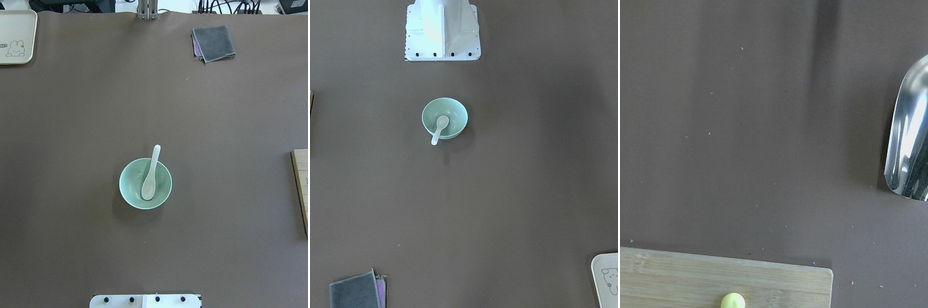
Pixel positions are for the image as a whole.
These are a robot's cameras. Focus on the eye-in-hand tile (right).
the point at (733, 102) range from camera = 0.336 metres
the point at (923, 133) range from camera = 0.294 metres
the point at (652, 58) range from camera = 0.347 metres
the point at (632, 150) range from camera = 0.342 metres
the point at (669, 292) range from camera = 0.311 metres
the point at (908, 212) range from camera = 0.312 metres
